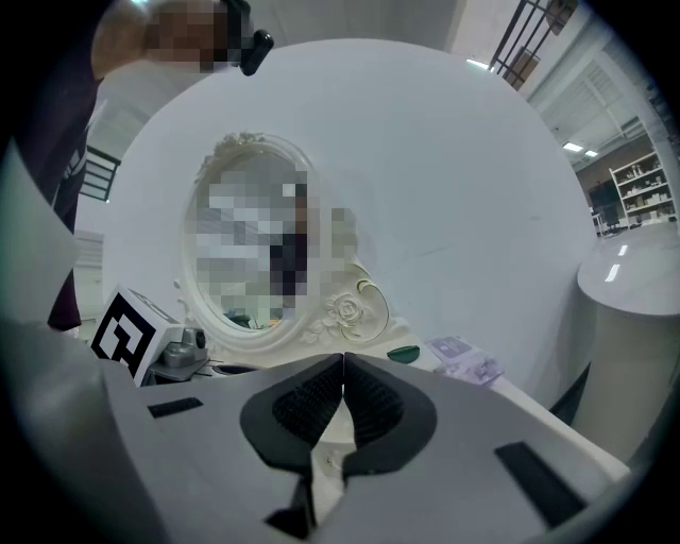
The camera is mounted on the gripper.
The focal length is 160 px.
Out of the spot at pixel (355, 316) and the spot at pixel (444, 354), the one further from the camera is the spot at pixel (355, 316).
The depth of the spot at pixel (358, 186) is 370 millimeters.
The spot at pixel (278, 359) has a depth from the camera of 367 millimeters.
The spot at pixel (311, 353) sits 362 millimeters from the camera.
A string stretched from the spot at pixel (311, 353) to the spot at pixel (444, 354) would measure 289 millimeters.
From the spot at pixel (371, 306) to the spot at pixel (355, 316) it is 42 millimeters.
